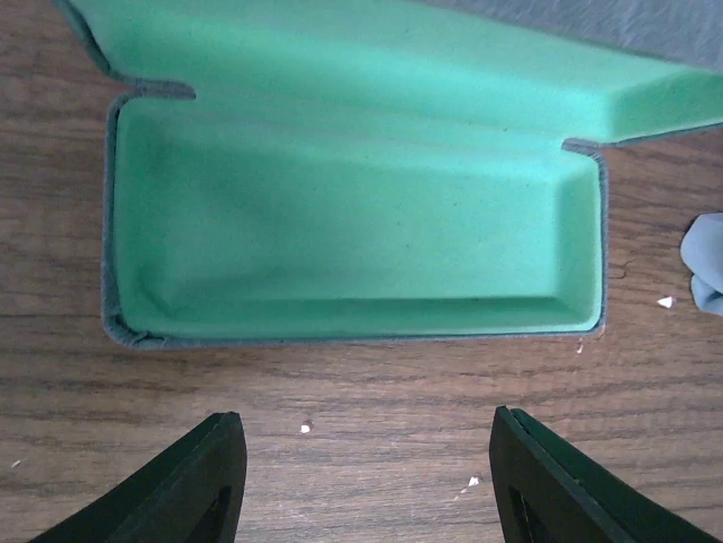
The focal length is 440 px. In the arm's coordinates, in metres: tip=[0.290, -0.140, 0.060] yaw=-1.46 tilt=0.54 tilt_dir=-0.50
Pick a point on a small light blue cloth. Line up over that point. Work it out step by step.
Small light blue cloth: at (702, 248)
Going straight down, the gripper lands at: (317, 382)
Error right in the image ≈ 0.177 m
Error up in the image ≈ 0.046 m
Image right, in the arm's axes = (cos(yaw), sin(yaw)) = (cos(-1.46), sin(-1.46)) = (0.111, -0.994)
Image up, in the arm's axes = (-sin(yaw), cos(yaw)) = (0.994, 0.111)
Move = error right × image right + error up × image up = 0.177 × (0.111, -0.994) + 0.046 × (0.994, 0.111) = (0.065, -0.171) m
Goal = tip + move = (0.290, -0.140) + (0.065, -0.171) = (0.355, -0.311) m
Distance to move = √(0.065² + (-0.171)²) = 0.183 m
Lined up to begin with (within 0.02 m)? 0.183 ≥ 0.02, so no
